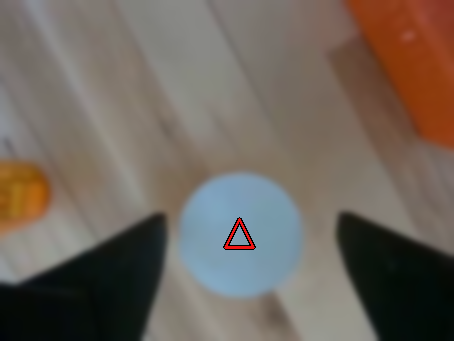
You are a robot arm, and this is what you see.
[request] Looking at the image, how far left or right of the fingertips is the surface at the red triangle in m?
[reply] 0.006 m left
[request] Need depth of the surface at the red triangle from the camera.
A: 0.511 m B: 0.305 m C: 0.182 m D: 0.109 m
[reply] D
